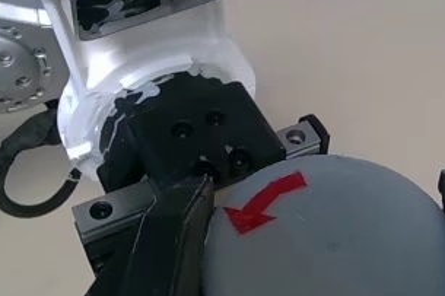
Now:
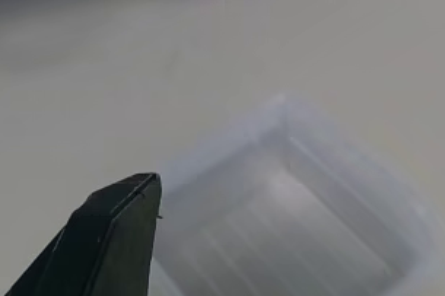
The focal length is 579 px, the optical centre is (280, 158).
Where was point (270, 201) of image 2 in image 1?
out of view
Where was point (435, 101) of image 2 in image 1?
out of view
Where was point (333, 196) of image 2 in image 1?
out of view
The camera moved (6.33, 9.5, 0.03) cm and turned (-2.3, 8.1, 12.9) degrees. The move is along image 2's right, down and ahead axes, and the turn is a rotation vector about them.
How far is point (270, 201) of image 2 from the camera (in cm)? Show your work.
Same point in image 1: out of view, so can't triangulate
Estimated depth ≈ 29.3 cm
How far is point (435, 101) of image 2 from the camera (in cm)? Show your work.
Same point in image 1: out of view, so can't triangulate
Estimated depth ≈ 33.1 cm
